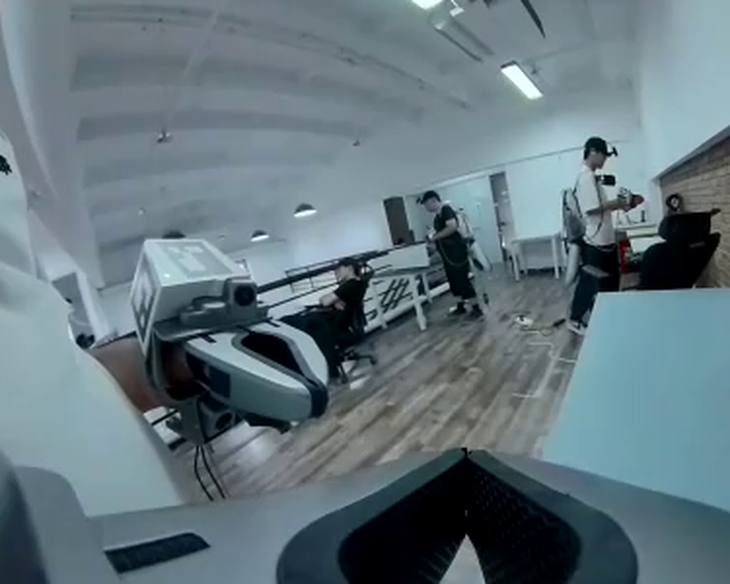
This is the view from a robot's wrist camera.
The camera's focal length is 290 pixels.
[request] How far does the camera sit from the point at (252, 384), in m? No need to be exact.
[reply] 0.2
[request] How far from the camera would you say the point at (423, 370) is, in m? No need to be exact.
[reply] 2.4
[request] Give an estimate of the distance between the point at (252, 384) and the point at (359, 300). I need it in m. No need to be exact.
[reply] 2.6
